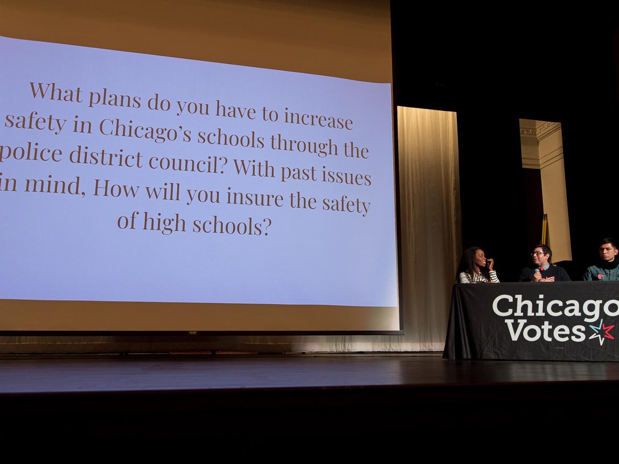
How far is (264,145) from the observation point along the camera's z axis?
410cm

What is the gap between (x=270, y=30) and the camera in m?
4.44

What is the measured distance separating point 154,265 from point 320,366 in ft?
5.65

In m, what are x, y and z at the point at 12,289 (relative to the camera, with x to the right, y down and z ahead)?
(-1.90, 0.37, 3.70)

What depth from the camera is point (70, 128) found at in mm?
3846

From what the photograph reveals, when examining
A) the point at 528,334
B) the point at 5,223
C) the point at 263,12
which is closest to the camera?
the point at 528,334

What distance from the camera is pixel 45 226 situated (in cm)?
375

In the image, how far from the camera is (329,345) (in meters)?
5.34

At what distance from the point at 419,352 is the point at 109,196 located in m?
3.29

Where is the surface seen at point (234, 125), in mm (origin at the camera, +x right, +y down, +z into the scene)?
(-541, -776, 4102)

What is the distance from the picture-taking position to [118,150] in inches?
152

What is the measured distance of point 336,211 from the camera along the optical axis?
13.7ft

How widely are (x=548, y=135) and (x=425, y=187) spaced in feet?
6.10

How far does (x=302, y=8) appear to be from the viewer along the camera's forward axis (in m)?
4.55

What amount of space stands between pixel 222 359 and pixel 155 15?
2.58 metres

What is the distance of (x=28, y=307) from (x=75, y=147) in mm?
1088

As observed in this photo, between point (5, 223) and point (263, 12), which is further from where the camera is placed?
point (263, 12)

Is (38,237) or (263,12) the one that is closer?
(38,237)

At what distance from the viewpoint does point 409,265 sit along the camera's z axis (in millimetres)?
5980

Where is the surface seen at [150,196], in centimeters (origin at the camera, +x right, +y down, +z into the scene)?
(-108, -24, 388)

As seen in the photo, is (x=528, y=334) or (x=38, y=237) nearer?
(x=528, y=334)

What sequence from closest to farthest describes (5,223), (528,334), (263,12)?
(528,334)
(5,223)
(263,12)

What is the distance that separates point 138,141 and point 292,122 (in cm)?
111
